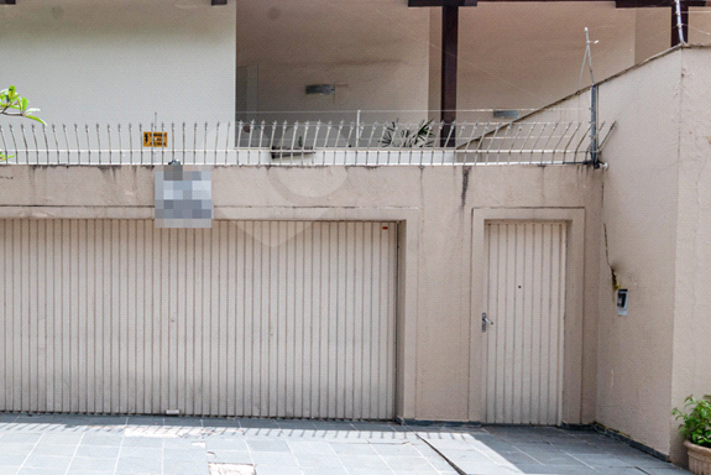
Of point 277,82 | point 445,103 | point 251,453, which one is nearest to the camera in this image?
point 251,453

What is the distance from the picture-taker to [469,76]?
11537 mm

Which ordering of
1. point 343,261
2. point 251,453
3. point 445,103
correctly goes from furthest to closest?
point 445,103 > point 343,261 > point 251,453

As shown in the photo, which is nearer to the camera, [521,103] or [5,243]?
[5,243]

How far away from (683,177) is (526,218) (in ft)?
4.57

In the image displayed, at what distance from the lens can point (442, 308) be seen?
631 cm

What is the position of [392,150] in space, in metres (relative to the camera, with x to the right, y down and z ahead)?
(0.39, -0.99, 6.82)

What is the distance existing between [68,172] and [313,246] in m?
2.62

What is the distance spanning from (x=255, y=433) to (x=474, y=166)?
11.1 ft

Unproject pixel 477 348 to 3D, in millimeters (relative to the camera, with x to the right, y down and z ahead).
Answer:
(1193, 1092, 6419)

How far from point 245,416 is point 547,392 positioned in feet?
10.2

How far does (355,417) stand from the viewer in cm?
647

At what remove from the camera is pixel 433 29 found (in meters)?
10.5

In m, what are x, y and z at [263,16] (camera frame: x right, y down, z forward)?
(-1.48, -3.57, 9.35)

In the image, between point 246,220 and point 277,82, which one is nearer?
point 246,220

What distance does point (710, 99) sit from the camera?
559cm

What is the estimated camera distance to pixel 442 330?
6.33 m

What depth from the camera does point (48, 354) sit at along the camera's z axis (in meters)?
5.97

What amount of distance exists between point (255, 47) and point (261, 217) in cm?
583

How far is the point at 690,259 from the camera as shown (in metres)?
5.70

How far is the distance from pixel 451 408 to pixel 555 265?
1.81 m

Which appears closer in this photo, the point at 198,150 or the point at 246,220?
the point at 246,220

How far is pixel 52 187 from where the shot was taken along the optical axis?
571cm
